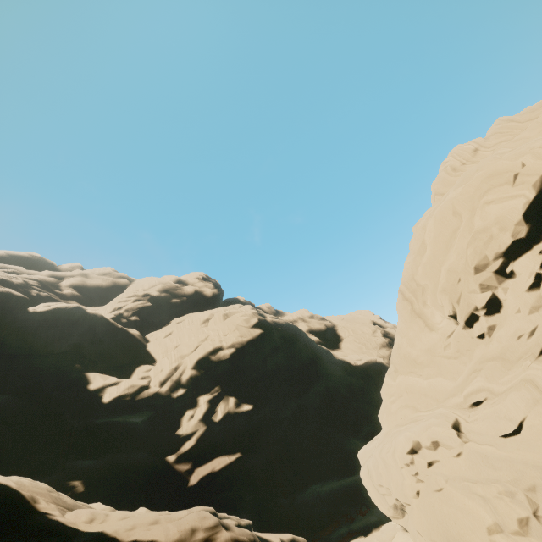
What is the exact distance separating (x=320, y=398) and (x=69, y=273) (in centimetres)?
7400

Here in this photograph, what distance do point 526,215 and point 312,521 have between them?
43.6 metres

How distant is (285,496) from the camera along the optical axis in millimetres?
36250

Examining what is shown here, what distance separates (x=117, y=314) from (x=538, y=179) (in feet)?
215

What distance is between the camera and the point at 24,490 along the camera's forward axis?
8453 millimetres

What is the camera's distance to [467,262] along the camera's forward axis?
18.4 meters

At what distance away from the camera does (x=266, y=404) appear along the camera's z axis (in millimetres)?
42688

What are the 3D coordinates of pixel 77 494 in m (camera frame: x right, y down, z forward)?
(-18.88, 21.77, 26.44)

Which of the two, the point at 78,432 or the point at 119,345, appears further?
the point at 119,345

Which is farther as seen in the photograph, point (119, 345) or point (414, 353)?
point (119, 345)

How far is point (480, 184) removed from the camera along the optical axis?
19578 mm

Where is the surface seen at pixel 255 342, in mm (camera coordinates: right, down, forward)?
(-2818, 12873, 48750)

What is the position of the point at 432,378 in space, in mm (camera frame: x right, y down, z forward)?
(12139, 8061, 20391)

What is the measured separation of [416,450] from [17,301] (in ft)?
218

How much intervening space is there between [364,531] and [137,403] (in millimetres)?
34495

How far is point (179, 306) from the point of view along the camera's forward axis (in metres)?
67.5

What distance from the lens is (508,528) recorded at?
12484 mm

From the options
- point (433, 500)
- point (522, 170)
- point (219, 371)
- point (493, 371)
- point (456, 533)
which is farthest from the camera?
point (219, 371)

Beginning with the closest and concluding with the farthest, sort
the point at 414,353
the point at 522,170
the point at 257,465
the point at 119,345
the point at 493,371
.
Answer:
1. the point at 493,371
2. the point at 522,170
3. the point at 414,353
4. the point at 257,465
5. the point at 119,345

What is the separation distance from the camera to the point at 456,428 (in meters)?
16.1

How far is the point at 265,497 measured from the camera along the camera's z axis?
36.3 meters

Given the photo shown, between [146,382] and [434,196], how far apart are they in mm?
48625

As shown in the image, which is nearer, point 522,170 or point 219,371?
point 522,170
